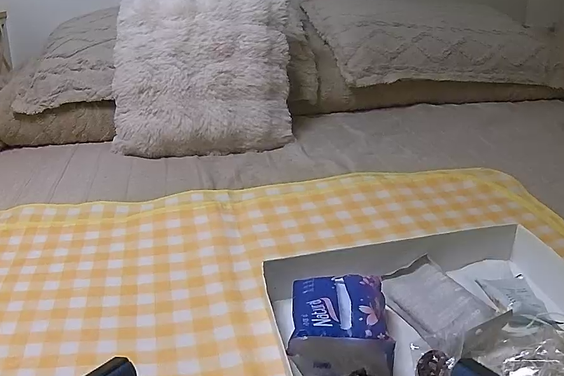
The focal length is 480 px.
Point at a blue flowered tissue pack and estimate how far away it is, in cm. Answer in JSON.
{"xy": [338, 336], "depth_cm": 35.5}
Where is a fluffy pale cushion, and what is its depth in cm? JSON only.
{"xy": [200, 55], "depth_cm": 82.8}
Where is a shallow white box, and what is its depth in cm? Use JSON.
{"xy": [483, 253], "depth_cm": 53.3}
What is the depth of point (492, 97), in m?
1.139
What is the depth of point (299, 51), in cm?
103.1
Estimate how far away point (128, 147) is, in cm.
87.6
